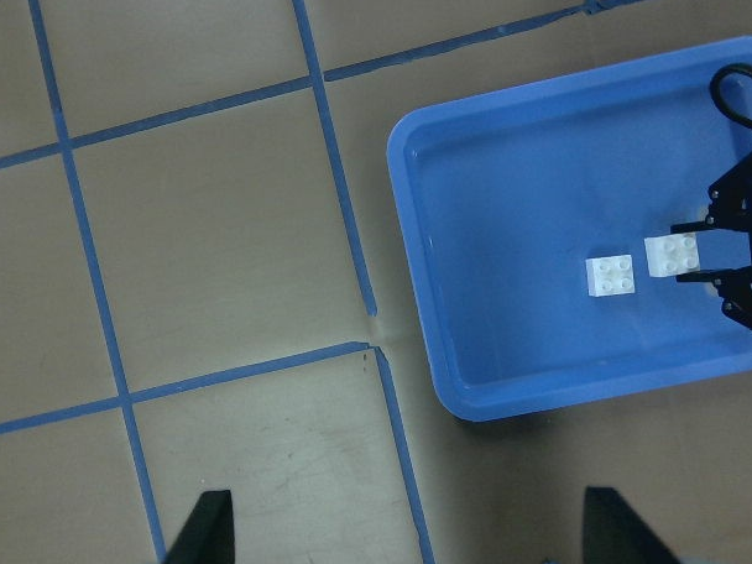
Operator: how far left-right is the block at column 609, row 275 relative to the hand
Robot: 19.0 centimetres right
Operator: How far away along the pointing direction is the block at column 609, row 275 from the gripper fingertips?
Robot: ~32.3 centimetres
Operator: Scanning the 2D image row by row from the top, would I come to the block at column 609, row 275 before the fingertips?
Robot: yes
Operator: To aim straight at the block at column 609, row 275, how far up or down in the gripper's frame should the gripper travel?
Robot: 3.5 centimetres up
